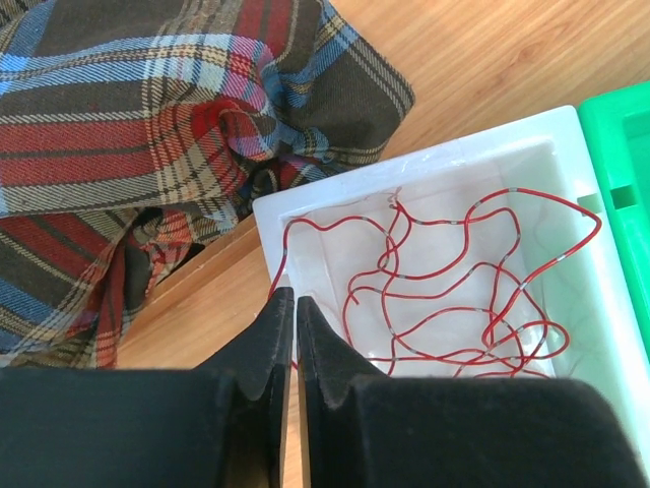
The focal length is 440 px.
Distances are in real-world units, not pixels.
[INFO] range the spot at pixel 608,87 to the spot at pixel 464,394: 246 mm
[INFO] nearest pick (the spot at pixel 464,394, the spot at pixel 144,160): the spot at pixel 464,394
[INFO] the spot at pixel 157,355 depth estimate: 267 mm
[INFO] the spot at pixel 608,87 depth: 224 mm
